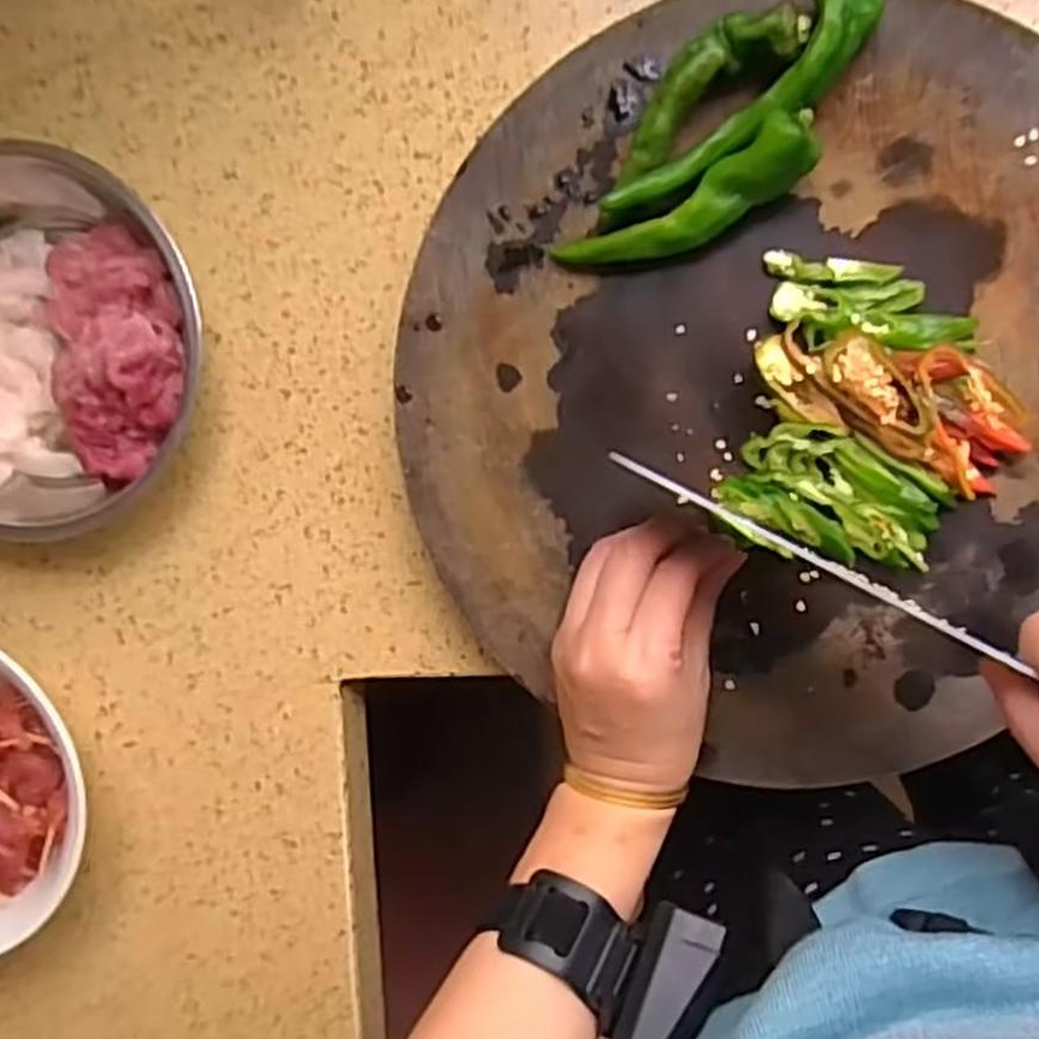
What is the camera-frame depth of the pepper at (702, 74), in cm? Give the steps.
Opposite edges: (616, 177), (812, 21)
Physical size across the line of sight ~ 11.2 cm
Size in the image = sqrt((812 - 616)**2 + (177 - 21)**2) = 251 px
Focal length ~ 920 px
Depth = focal length * physical size / size in the image = 920 * 11.2 / 251 = 41.1 cm
